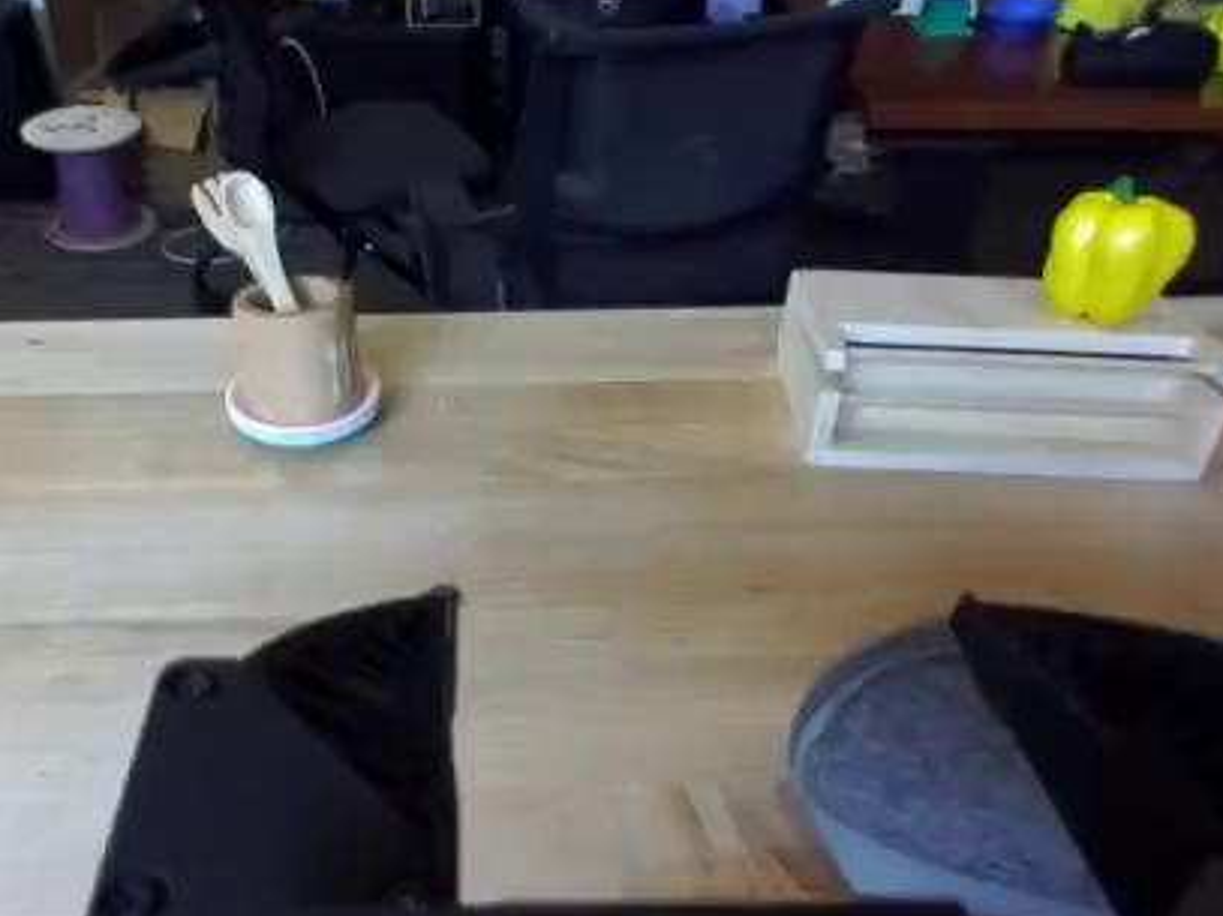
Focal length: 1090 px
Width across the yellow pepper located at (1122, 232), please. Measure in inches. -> 2 in.
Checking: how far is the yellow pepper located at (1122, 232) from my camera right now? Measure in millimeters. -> 504 mm.
